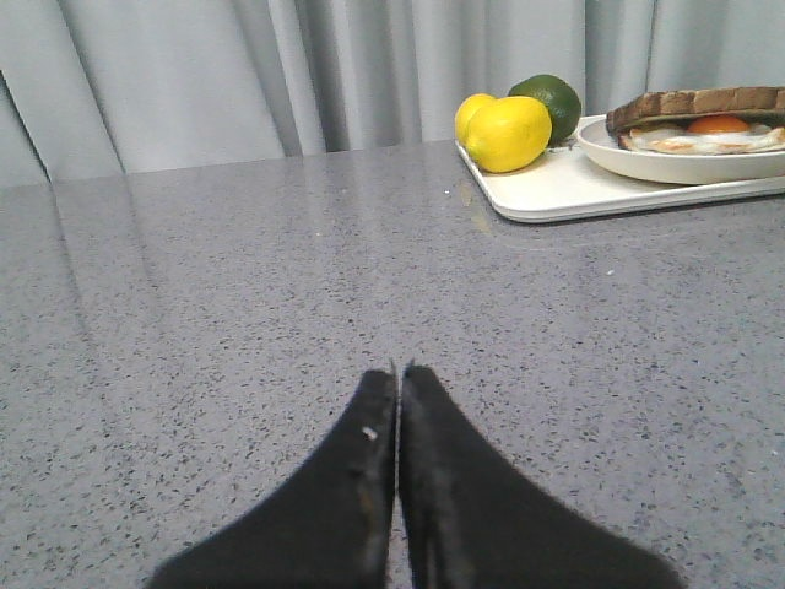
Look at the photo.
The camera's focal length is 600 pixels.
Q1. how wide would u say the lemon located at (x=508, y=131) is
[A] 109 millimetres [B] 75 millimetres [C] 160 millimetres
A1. [B] 75 millimetres

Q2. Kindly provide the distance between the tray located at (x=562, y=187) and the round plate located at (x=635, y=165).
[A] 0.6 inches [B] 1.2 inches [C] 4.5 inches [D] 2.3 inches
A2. [D] 2.3 inches

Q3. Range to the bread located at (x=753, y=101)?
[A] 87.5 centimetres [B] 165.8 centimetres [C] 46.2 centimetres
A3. [C] 46.2 centimetres

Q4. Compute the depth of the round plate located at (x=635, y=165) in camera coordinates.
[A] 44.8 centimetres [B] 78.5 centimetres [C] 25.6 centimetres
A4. [A] 44.8 centimetres

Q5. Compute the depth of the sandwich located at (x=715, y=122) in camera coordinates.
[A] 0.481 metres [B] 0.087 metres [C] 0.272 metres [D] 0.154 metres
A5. [A] 0.481 metres

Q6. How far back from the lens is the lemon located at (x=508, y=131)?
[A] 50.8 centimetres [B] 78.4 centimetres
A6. [A] 50.8 centimetres

